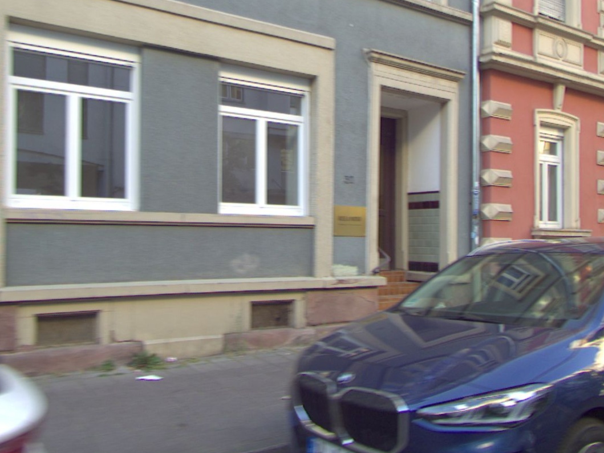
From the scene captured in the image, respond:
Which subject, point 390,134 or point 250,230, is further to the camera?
point 390,134

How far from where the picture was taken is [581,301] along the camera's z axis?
3.58 m

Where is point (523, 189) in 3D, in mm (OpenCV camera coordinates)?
(3760, -618, 10163)

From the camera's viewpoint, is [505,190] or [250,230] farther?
[505,190]

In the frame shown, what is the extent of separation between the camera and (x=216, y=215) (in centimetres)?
670

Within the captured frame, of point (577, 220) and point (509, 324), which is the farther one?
point (577, 220)

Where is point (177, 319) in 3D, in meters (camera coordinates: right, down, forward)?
(-1.45, 1.03, 6.36)

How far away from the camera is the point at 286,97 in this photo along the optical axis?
317 inches

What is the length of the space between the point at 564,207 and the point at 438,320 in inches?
337

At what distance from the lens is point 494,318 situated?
341 cm

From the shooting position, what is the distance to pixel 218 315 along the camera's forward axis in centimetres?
666

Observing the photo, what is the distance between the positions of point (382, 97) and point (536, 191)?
3609 mm

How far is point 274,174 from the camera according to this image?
32.8ft

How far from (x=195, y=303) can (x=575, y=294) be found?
4.13m

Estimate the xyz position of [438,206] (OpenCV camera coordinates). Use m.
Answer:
(2.14, -0.31, 9.24)

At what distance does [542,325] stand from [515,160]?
7.38 metres

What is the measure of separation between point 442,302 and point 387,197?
5807 millimetres

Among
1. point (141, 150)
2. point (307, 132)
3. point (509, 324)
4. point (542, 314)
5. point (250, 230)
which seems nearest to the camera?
point (509, 324)

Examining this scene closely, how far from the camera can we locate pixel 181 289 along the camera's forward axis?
20.8ft

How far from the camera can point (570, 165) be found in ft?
36.2

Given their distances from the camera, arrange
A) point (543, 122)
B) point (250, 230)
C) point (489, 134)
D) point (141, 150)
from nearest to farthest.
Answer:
point (141, 150)
point (250, 230)
point (489, 134)
point (543, 122)

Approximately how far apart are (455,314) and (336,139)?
4434 millimetres

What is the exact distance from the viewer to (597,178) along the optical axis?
1162 centimetres
